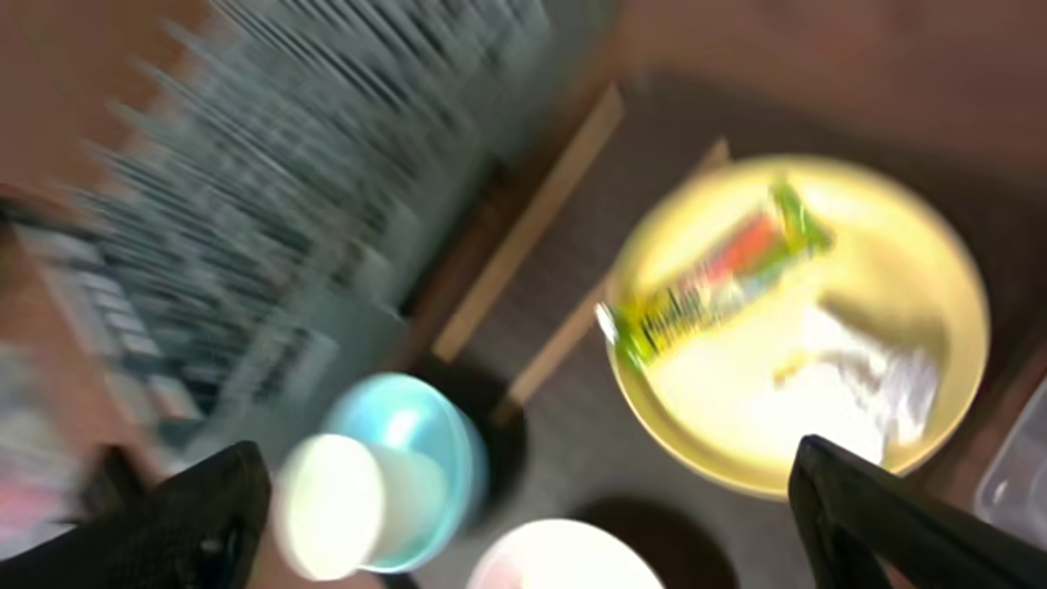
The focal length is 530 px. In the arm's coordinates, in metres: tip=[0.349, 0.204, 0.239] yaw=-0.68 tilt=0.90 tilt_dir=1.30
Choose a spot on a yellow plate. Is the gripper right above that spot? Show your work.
Yellow plate: at (895, 278)
Spot straight below the gripper: (712, 497)
Error right in the picture ≈ 0.108 m
Error up in the picture ≈ 0.109 m
Picture right, in the arm's axes = (cos(yaw), sin(yaw)) = (cos(-0.68), sin(-0.68)) = (0.778, -0.629)
Picture up, in the arm's axes = (-sin(yaw), cos(yaw)) = (0.629, 0.778)
Move = error right × picture right + error up × picture up = 0.108 × (0.778, -0.629) + 0.109 × (0.629, 0.778) = (0.153, 0.017) m
Goal = tip + move = (0.349, 0.204) + (0.153, 0.017) = (0.502, 0.221) m
Length of the move = √(0.153² + 0.017²) = 0.154 m
Lined up (within 0.02 m)? 0.154 ≥ 0.02, so no
